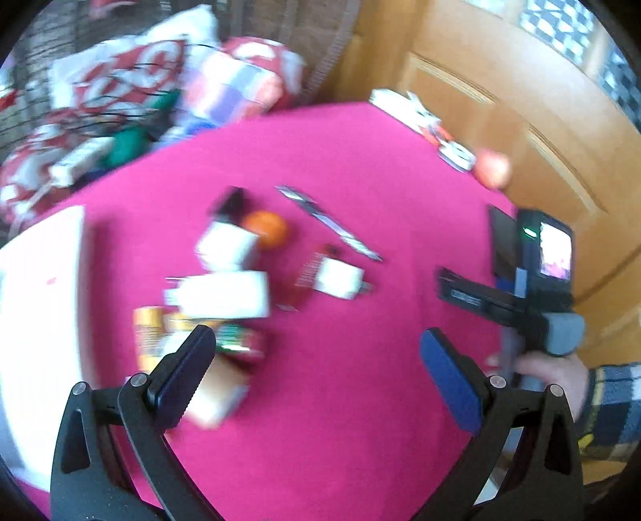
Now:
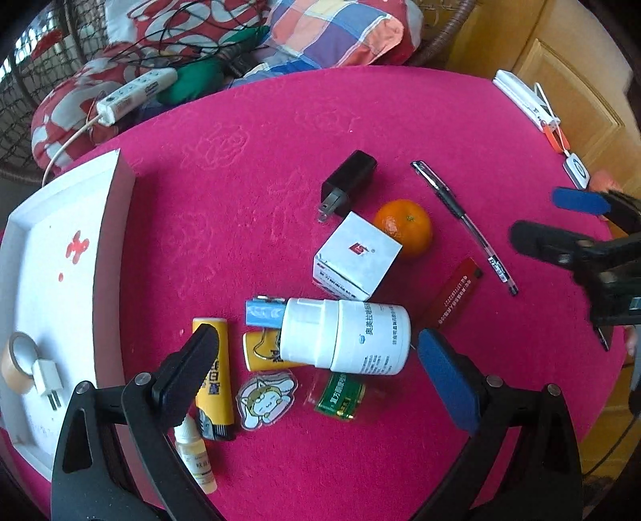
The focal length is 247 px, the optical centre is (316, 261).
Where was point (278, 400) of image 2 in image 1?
hidden
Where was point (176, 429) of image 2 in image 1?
hidden
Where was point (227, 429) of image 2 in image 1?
hidden
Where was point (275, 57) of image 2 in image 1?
[186, 118]
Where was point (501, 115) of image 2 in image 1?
[372, 130]
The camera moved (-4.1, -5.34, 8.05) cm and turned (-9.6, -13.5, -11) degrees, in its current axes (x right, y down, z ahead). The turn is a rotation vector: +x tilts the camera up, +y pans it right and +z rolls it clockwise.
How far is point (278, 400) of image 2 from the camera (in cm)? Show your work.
Same point in image 1: hidden, so can't triangulate
Depth ≈ 12.0 cm
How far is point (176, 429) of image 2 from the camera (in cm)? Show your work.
Same point in image 1: hidden, so can't triangulate
Depth ≈ 10.6 cm
